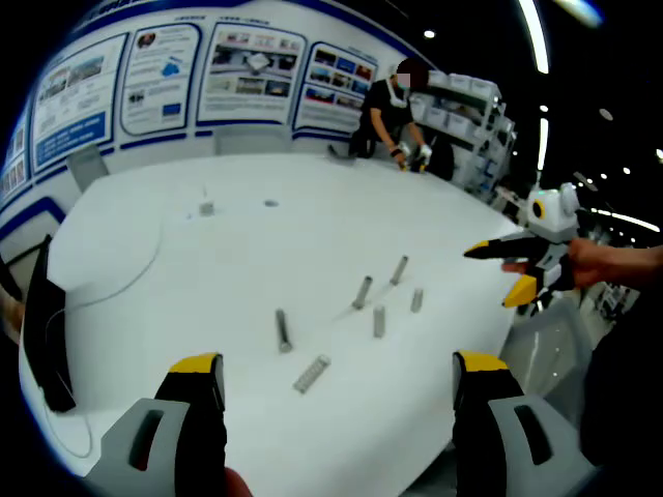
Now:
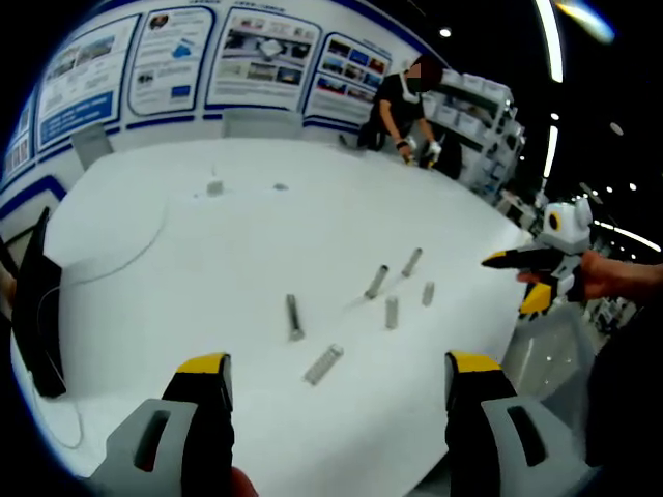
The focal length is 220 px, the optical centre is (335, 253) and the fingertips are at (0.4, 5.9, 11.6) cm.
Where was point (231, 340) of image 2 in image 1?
[226, 352]
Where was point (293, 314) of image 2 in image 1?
[282, 327]
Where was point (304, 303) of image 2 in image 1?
[292, 316]
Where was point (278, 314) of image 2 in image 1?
[269, 327]
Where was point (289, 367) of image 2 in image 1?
[280, 376]
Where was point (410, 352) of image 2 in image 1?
[399, 358]
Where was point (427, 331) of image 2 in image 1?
[416, 337]
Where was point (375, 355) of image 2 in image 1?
[363, 363]
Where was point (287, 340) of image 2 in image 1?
[277, 352]
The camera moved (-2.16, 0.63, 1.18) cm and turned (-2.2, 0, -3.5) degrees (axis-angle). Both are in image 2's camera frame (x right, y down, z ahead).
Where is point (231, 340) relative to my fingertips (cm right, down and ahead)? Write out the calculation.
Match in image 1: (226, 352)
Lens distortion: too large to triangulate
Estimated depth: about 20.9 cm
Right of the camera: about -11.4 cm
Down from the camera: about 9.5 cm
Offset = (right, down, depth) - fingertips = (-11.4, 9.5, 20.9) - (0.4, 5.9, 11.6) = (-11.8, 3.6, 9.3) cm
Between the fingers? no
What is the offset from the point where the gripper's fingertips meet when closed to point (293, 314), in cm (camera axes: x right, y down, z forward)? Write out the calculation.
Match in image 1: (282, 327)
Lens distortion: too large to triangulate
Estimated depth: about 24.9 cm
Right of the camera: about -4.9 cm
Down from the camera: about 7.1 cm
Offset = (right, down, depth) - fingertips = (-4.9, 7.1, 24.9) - (0.4, 5.9, 11.6) = (-5.3, 1.2, 13.3) cm
Between the fingers? no
